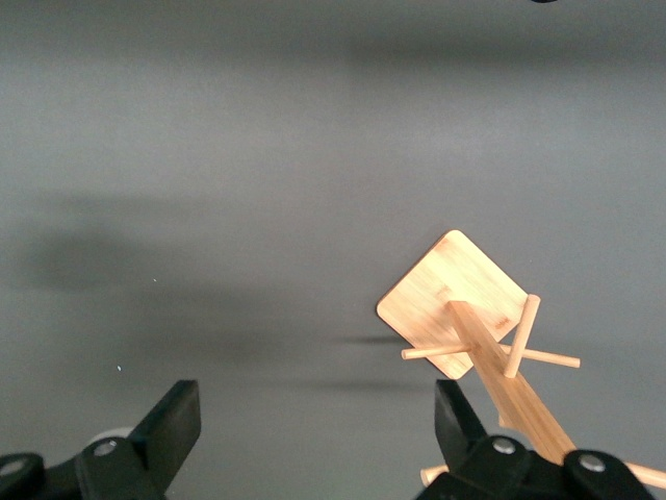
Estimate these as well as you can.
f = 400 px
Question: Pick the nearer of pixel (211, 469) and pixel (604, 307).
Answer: It looks like pixel (604, 307) is nearer.

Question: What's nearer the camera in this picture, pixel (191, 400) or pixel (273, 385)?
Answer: Pixel (191, 400), it seems.

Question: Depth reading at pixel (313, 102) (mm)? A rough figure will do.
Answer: 534 mm or so.

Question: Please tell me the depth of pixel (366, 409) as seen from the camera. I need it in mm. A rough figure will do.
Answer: Estimated at 601 mm.

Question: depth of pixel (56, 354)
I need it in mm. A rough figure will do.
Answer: Its depth is about 621 mm.

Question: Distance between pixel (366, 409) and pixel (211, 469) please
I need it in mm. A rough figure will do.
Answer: I get 269 mm.

